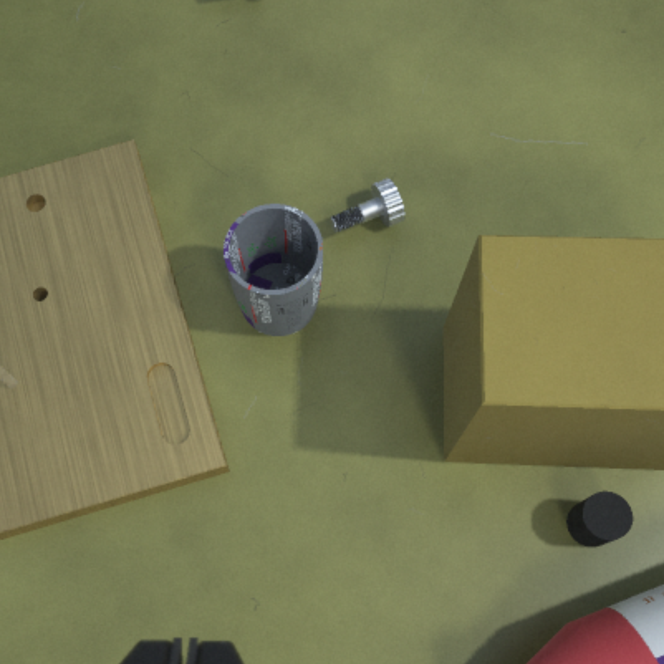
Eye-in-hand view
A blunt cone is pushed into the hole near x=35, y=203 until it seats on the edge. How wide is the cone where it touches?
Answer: 0.8 centimetres.
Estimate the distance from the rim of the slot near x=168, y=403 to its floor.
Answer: 0.3 centimetres.
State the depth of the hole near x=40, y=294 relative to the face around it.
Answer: 0.9 centimetres.
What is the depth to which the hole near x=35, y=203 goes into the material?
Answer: 0.7 centimetres.
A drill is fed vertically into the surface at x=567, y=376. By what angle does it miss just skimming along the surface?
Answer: 90°.
